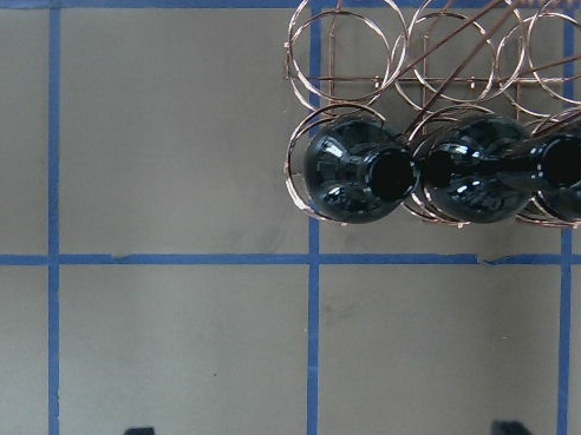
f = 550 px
Pixel (x=304, y=232) lies at roughly 51.5 cm from the camera.
Pixel (x=53, y=324) sits 51.0 cm from the camera.
Looking through the camera, pixel (x=296, y=288) is about 51.5 cm away.
The camera depth at pixel (x=464, y=83) is 51.9 cm.
Along the camera's viewing axis, pixel (x=144, y=414) is 51.2 cm out.
In this image, the depth of pixel (x=123, y=301) is roughly 51.1 cm.
